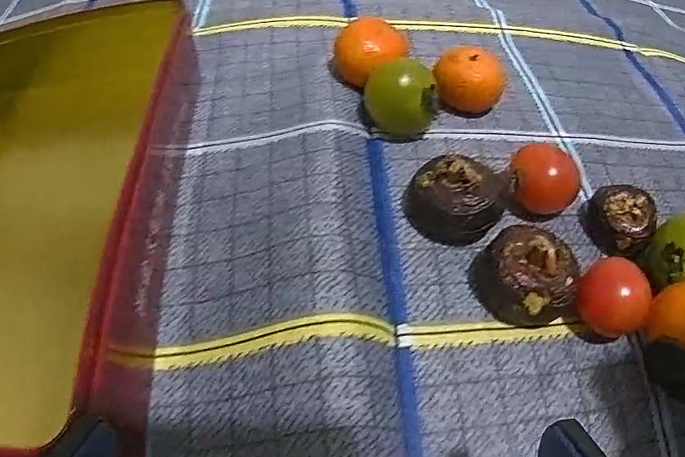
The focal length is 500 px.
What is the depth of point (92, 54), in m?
0.252
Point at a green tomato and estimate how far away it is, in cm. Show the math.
Position in the image: (400, 99)
Endpoints: (363, 97), (437, 97)
Size in the image = 437 − 363 = 74 px
True size ≈ 3.4 cm
Depth = focal length × true size ÷ size in the image = 500 × 3.4 ÷ 74 = 23.0 cm
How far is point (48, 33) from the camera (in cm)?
23.3
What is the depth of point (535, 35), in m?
0.301
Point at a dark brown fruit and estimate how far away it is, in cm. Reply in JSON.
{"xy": [527, 272], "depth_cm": 17.1}
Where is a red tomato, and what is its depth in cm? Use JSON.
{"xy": [613, 294], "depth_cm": 16.4}
